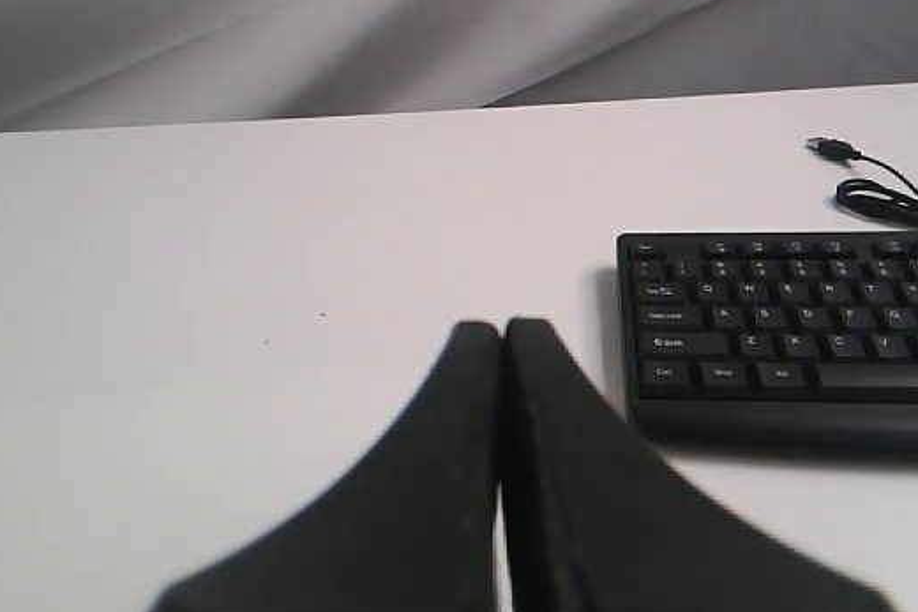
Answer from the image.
Input: How far to go forward till I'm level with the space bar?
1. 8.0 inches
2. 3.7 inches
Output: 1
Input: How far to go forward till I'm level with the keyboard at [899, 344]?
1. 15.5 inches
2. 8.7 inches
Output: 2
Input: Is the gripper to the left of the space bar in the image?
1. No
2. Yes
Output: 2
